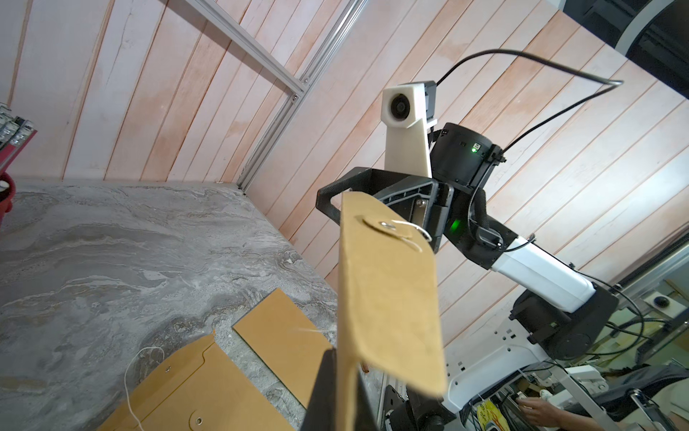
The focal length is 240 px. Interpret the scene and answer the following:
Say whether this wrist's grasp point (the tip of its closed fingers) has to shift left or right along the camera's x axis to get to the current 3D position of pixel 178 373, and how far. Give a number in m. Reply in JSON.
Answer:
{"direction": "left", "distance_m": 0.218}

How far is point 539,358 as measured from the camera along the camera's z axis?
39.6 cm

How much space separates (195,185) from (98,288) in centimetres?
38.8

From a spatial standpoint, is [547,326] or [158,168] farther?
[158,168]

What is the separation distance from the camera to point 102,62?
39.2cm

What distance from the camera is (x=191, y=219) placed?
0.571 metres

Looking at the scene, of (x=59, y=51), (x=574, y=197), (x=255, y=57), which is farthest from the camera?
(x=574, y=197)

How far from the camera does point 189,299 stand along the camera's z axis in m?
0.425

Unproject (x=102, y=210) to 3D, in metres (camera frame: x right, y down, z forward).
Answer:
(-0.425, -0.017, 0.434)

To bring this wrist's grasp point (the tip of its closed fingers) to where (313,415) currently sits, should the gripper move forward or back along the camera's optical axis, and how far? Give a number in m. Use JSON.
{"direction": "back", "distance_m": 0.032}

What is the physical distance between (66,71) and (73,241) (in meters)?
0.242

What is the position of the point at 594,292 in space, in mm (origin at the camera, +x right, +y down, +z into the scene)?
(381, 99, 358)

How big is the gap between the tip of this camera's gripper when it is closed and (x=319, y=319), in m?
0.555

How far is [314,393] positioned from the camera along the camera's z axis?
7.1 cm

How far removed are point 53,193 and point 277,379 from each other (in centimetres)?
47.5

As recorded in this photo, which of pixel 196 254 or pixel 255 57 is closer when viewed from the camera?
pixel 196 254

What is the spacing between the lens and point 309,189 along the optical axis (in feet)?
2.789

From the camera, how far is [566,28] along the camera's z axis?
2.002 feet

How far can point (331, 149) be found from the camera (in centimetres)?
81.5

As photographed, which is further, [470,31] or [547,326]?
[470,31]

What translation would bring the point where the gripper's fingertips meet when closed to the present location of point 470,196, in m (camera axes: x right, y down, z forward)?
(0.150, -0.075, 0.177)

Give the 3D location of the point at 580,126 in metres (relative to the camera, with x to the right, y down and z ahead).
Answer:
(0.627, -0.227, 0.624)

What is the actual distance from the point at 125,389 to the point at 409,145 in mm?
415

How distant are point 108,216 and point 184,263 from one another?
0.147 metres

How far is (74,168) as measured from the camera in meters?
0.451

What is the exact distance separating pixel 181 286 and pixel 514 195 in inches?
32.88

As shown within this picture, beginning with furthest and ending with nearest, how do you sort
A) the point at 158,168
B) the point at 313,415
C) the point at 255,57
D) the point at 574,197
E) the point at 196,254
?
the point at 574,197 > the point at 158,168 > the point at 255,57 > the point at 196,254 > the point at 313,415
